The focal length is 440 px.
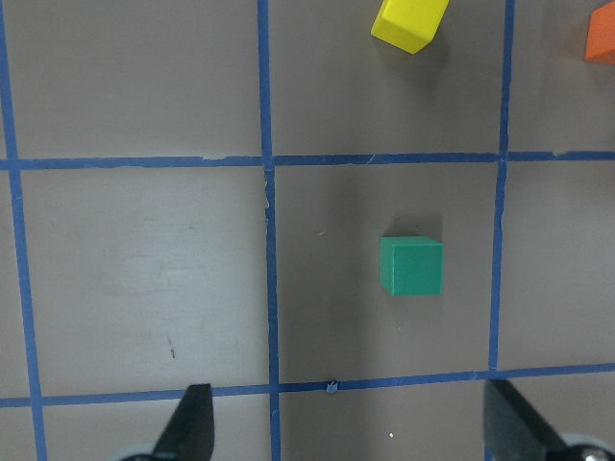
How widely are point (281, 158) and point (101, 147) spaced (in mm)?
172

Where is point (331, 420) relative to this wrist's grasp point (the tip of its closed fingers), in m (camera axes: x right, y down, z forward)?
(0.009, 0.150, 0.325)

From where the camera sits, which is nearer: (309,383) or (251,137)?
(251,137)

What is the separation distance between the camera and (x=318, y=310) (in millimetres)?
467

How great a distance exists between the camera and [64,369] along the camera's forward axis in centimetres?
45.2

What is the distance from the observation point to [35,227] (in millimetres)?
431

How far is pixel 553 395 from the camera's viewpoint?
50.5 centimetres

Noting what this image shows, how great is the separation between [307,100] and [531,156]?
9.48 inches

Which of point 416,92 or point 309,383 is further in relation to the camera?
point 309,383

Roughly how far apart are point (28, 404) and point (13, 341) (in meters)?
0.07

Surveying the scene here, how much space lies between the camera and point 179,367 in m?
0.46

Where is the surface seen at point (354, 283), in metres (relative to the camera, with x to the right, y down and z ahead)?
(0.045, 0.057, 0.467)

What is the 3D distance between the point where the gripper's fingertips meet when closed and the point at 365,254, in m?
0.31

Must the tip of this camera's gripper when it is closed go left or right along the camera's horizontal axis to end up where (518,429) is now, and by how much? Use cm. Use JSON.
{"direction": "right", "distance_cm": 4.4}

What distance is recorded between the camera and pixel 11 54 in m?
0.41

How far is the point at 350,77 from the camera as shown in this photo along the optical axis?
0.44 metres

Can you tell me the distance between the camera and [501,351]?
49.2 centimetres

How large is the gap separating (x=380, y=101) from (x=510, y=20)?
0.15 metres

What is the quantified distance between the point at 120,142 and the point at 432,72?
314mm

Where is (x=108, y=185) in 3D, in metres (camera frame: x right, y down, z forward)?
(-0.198, -0.043, 0.432)

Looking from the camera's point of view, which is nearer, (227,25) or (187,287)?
(227,25)

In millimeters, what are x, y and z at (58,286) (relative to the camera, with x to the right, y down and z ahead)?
(-252, 57, 441)

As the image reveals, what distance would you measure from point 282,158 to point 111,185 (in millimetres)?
167

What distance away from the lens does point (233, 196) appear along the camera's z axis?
1.456 ft

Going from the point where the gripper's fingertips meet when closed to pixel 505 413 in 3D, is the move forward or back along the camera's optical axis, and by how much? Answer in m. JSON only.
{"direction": "back", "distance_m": 0.032}
